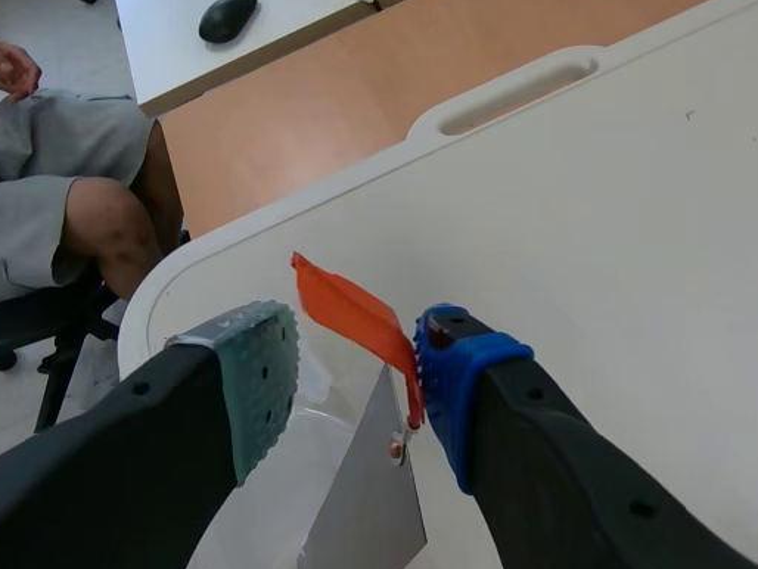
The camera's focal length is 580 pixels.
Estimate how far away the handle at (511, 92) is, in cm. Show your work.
Physical size ≈ 12.9 cm
Edges: (409, 139), (605, 49)
Apparent size = √((605 − 409)² + (139 − 49)²) = 216 px
Distance = focal length × physical size / apparent size = 580 × 12.9 / 216 = 34.6 cm
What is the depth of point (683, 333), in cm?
25.5
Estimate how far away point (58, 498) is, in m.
0.06
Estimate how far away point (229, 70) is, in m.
0.77
